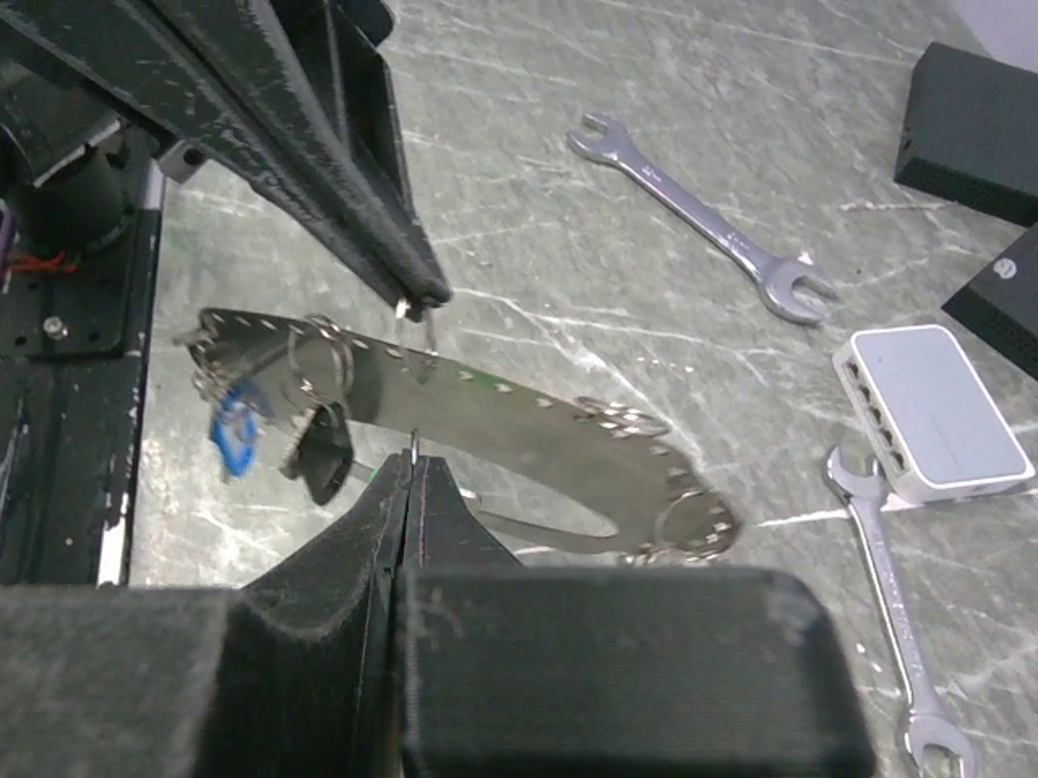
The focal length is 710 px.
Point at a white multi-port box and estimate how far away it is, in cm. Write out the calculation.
Location: (946, 446)
Edge pixels: (888, 329), (971, 495)
Apparent span = sqrt((971 - 888)**2 + (495 - 329)**2) = 186 px
Physical span ~ 10.6 cm
Distance = focal length * physical span / apparent span = 710 * 10.6 / 186 = 40.5 cm
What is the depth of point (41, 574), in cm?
34.3
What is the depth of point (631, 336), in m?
0.441
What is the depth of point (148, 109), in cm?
14.2
